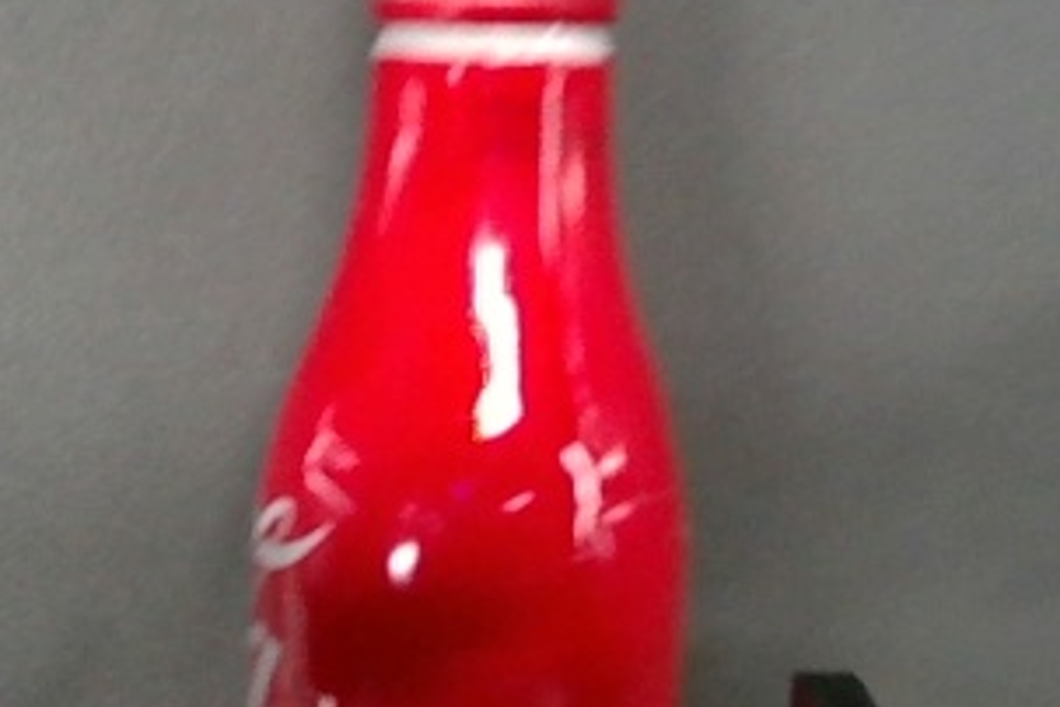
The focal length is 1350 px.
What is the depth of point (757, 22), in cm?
17.8
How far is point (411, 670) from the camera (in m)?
0.142
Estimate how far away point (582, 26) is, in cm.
15.2
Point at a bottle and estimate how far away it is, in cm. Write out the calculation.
Pixel: (467, 530)
Edges: (267, 462), (669, 462)
Span in pixels = 669 - 267 = 402 px
True span ≈ 4.6 cm
Distance = focal length · true span / span in pixels = 1350 · 4.6 / 402 = 15.4 cm
